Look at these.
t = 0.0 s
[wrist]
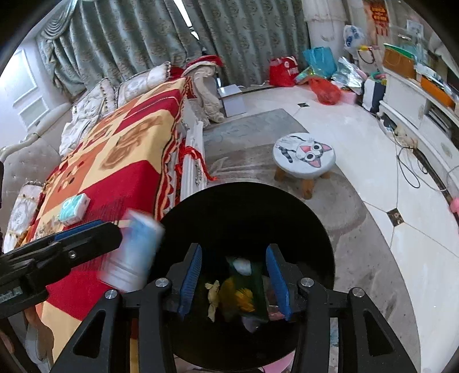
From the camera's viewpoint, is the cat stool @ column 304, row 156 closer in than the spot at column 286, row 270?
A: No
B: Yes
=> A
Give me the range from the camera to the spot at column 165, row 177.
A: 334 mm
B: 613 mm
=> A
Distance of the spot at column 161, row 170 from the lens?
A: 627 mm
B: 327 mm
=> B
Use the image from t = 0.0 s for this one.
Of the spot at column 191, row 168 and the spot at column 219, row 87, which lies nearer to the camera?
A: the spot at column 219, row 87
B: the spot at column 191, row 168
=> B
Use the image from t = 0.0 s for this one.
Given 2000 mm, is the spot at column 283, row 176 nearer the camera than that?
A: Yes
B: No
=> A
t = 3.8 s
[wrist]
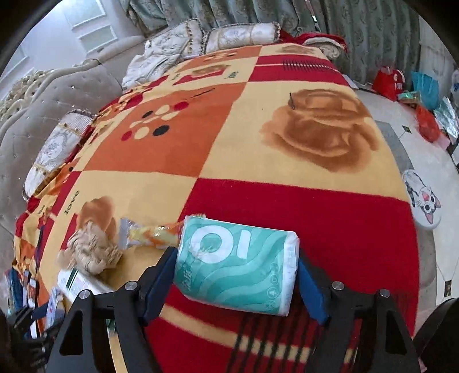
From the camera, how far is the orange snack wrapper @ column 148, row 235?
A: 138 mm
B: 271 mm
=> A
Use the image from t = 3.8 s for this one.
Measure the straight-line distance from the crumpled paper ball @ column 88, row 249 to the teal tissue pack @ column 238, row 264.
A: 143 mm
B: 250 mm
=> A
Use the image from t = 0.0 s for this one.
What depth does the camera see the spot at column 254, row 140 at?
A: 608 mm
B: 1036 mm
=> B
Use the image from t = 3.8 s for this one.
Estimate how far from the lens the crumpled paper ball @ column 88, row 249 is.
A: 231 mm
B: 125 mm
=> B
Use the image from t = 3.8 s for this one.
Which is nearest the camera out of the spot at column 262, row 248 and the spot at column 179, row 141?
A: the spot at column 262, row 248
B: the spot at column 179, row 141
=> A
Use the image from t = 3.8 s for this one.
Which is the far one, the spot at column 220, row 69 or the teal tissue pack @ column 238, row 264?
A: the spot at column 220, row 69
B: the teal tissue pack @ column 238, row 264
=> A
